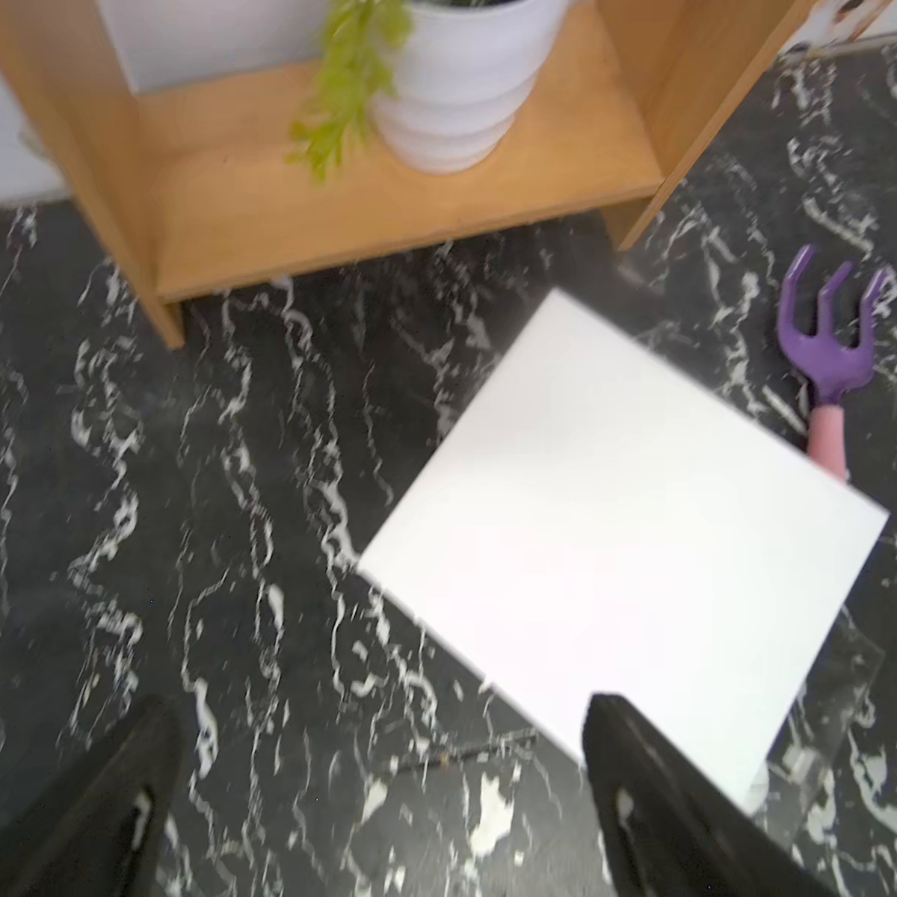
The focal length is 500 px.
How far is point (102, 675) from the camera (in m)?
0.339
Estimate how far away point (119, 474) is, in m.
0.371
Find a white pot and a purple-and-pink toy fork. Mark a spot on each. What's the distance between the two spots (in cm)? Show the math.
White pot: at (469, 60), depth ~ 23.9 cm
Purple-and-pink toy fork: at (838, 368), depth ~ 37.0 cm
Offset across the image ~ 31.9 cm
Depth offset = 37.0 - 23.9 = 13.1 cm
Total distance = sqrt(offset across the image**2 + depth offset**2) = sqrt(31.9**2 + 13.1**2) = 34.5 cm
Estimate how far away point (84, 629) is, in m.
0.346
